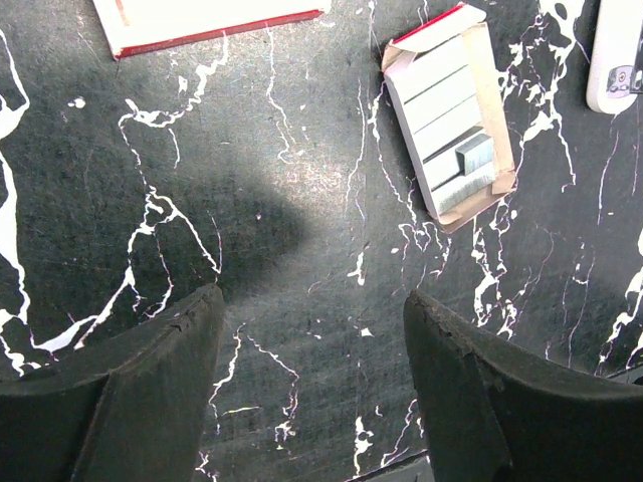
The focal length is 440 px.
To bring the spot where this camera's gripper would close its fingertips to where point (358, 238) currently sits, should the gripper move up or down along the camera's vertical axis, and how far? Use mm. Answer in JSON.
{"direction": "up", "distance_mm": 20}

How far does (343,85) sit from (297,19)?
0.03m

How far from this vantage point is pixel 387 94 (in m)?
0.17

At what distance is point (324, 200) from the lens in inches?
7.01

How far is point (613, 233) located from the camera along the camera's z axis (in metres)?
0.27

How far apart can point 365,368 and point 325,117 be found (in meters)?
0.12

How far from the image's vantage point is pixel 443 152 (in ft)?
0.61

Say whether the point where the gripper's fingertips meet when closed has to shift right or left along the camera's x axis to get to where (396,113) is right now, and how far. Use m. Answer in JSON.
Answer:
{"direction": "right", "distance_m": 0.034}

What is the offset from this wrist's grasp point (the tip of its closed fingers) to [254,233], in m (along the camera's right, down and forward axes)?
(-0.023, -0.022, 0.022)

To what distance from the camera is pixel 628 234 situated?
0.27 meters

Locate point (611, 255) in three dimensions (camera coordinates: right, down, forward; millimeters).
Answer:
(183, 9, 273)

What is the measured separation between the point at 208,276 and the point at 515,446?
12.8 centimetres

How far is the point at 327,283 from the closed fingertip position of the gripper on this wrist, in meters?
0.04

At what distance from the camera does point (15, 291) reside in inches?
5.62

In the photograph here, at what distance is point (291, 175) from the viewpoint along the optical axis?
0.17 meters

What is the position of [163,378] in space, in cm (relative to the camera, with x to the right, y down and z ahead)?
(-3.4, 2.9, 9.2)

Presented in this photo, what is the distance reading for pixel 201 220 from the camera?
0.16 metres

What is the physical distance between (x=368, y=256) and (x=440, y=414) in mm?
100

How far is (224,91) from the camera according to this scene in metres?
0.15

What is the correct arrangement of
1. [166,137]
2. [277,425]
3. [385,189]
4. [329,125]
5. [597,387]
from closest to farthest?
[597,387] < [166,137] < [329,125] < [385,189] < [277,425]

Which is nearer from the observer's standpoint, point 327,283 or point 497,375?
point 497,375

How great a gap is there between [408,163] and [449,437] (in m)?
0.12

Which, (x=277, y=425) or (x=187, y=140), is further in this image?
(x=277, y=425)

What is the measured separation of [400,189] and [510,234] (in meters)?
0.08

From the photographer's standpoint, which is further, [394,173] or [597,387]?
[394,173]

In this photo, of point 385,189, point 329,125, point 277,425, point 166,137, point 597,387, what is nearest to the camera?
point 597,387

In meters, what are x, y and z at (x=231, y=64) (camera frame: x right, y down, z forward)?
(-0.030, -0.060, 0.147)
